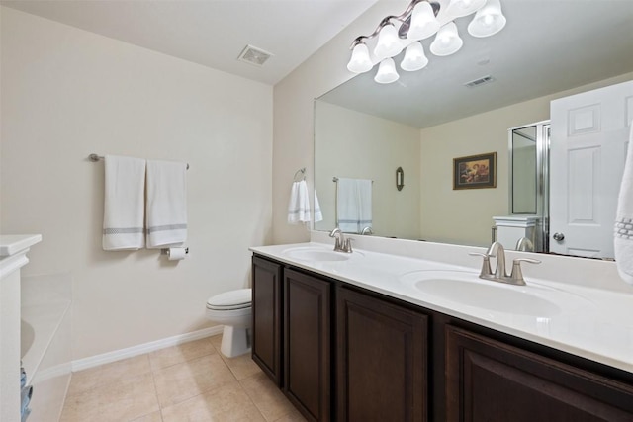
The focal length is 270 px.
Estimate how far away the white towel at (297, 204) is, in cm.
228.1
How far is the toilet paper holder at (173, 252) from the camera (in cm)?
220.9
